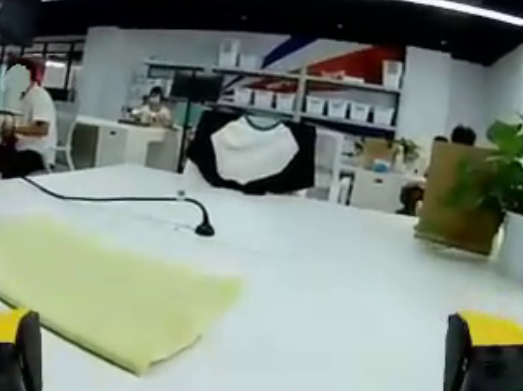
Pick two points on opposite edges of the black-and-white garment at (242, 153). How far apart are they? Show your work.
Real size ≈ 45.2 cm
Endpoints: (192, 146), (313, 164)
Size in the image = √((313 − 192)² + (164 − 146)²) = 122 px
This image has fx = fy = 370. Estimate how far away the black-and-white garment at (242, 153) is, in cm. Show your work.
Distance from the camera = focal length × real size ÷ size in the image = 370 × 45.2 ÷ 122 = 137.1 cm
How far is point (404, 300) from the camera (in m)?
0.466
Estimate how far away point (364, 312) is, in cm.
42.4
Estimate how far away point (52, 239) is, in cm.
49.0
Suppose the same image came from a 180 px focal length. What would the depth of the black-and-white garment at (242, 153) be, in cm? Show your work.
Distance from the camera = focal length × real size ÷ size in the image = 180 × 45.2 ÷ 122 = 66.7 cm
